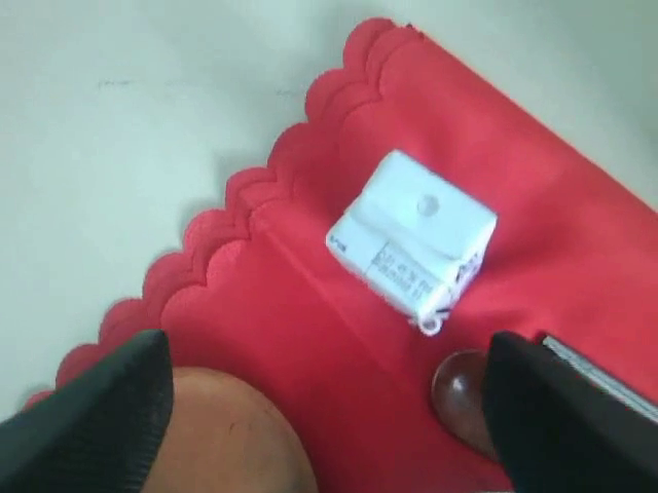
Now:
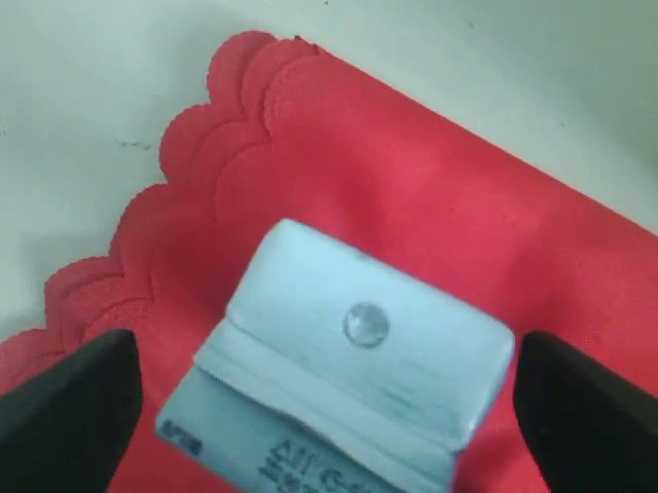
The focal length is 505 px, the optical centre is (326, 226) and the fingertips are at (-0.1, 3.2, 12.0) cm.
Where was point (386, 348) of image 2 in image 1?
[435, 217]
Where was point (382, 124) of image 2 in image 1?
[461, 96]
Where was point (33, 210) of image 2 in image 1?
[216, 131]
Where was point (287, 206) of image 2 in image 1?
[388, 146]
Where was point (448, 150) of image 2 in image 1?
[503, 118]
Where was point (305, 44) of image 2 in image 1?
[414, 32]
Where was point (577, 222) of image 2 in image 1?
[584, 179]
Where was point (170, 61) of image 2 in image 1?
[316, 33]
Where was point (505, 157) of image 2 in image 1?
[542, 127]
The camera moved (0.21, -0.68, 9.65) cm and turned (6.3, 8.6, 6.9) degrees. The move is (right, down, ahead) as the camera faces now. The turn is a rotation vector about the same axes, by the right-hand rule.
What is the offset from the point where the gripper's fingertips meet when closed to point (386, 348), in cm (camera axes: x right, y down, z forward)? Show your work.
In image 1: (435, 217)
Lens distortion: small
With the camera's turn undone = (435, 217) rotated by (-6.3, -8.6, -6.9) degrees = (359, 264)
Shift in y = 264 - 348 = -84 px
Pixels from centre = 264 - 226 = 38 px
Depth = (focal length * move down - pixels from centre * move ahead) / shift = (505 * (-0.68) - 38 * 9.65) / (-84) = (-343.4 - 366.7) / (-84) = -710.1 / (-84) = 8.5 cm
Right of the camera = (x - centre x) * depth / focal length = (386 - 326) * 8.5 / 505 = 1.0 cm
Down from the camera = (y - centre y) * depth / focal length = (348 - 226) * 8.5 / 505 = 2.1 cm
Offset = (right, down, depth) - fingertips = (1.0, 2.1, 8.5) - (-0.1, 3.2, 12.0) = (1.1, -1.1, -3.5) cm
Would closing now pinch that exact spot? no
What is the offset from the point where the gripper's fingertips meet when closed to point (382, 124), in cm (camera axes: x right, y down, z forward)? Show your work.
In image 1: (461, 96)
Lens distortion: small
With the camera's turn undone = (461, 96) rotated by (-6.3, -8.6, -6.9) degrees = (368, 146)
Shift in y = 146 - 124 = 22 px
Pixels from centre = 146 - 226 = -80 px
Depth = (focal length * move down - pixels from centre * move ahead) / shift = (505 * (-0.68) - (-80) * 9.65) / 22 = (-343.4 - (-772)) / 22 = 428.6 / 22 = 19.5 cm
Right of the camera = (x - centre x) * depth / focal length = (382 - 326) * 19.5 / 505 = 2.2 cm
Down from the camera = (y - centre y) * depth / focal length = (124 - 226) * 19.5 / 505 = -3.9 cm
Offset = (right, down, depth) - fingertips = (2.2, -3.9, 19.5) - (-0.1, 3.2, 12.0) = (2.3, -7.1, 7.5) cm
Would closing now pinch that exact spot? no
